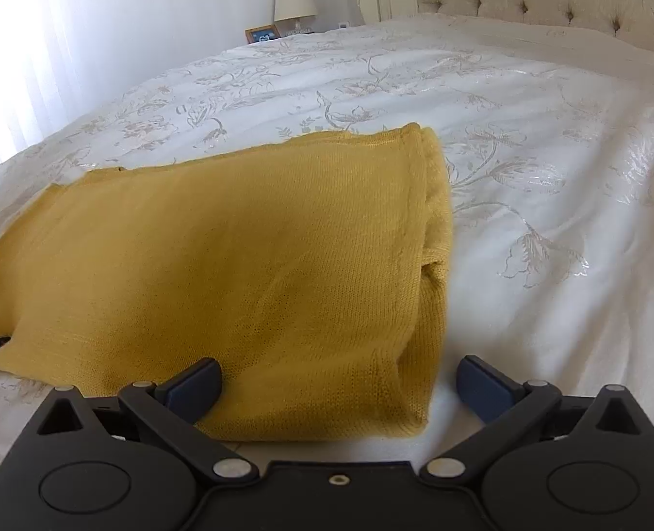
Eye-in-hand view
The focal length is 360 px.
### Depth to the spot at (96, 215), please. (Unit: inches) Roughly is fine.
About 10 inches from the camera.

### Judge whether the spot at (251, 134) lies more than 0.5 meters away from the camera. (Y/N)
N

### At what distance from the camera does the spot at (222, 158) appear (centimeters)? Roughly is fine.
Somewhere near 28 centimeters.

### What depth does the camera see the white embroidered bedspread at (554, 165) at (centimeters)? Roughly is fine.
22 centimeters, roughly.

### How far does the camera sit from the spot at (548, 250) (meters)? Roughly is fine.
Its depth is about 0.16 meters.

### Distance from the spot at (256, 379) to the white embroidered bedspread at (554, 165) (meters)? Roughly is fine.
Somewhere around 0.25 meters.

